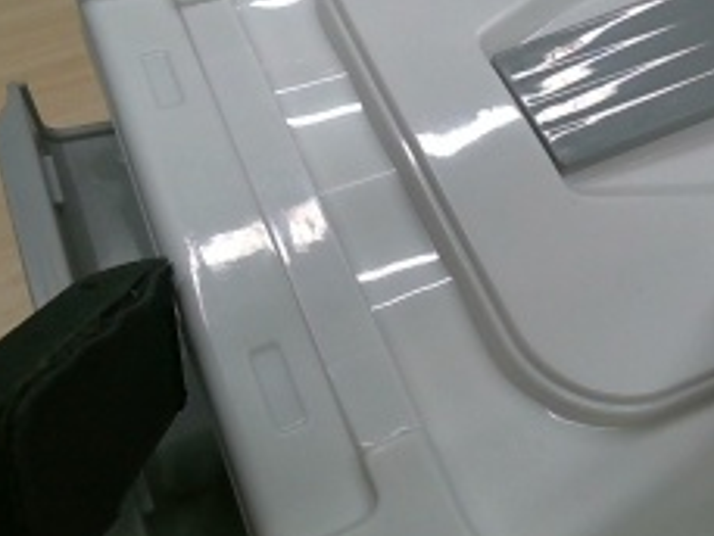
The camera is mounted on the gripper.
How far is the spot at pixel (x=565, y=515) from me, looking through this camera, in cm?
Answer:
About 9.1 cm.
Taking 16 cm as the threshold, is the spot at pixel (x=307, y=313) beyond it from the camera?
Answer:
no
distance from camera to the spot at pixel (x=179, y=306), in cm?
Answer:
The depth is 9.5 cm.
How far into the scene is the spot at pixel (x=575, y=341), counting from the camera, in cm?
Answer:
The spot at pixel (x=575, y=341) sits about 10.0 cm away.
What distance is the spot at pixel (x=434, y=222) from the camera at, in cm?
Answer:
Close to 11.3 cm.
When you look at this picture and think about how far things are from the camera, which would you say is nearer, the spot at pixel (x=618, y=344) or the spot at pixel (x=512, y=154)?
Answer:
The spot at pixel (x=618, y=344) is in front.
